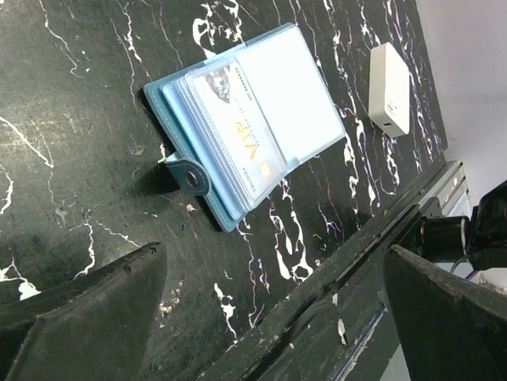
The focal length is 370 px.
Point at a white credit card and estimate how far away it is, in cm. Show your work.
Location: (224, 93)
Edges: (213, 70), (271, 187)
Span in the image = sqrt((271 - 213)**2 + (187 - 70)**2) = 131 px
True span ~ 8.8 cm
Depth = focal length * true span / span in the image = 370 * 8.8 / 131 = 24.9 cm
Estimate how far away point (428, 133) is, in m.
0.608
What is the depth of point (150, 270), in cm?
13.2
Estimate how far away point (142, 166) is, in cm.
21.1
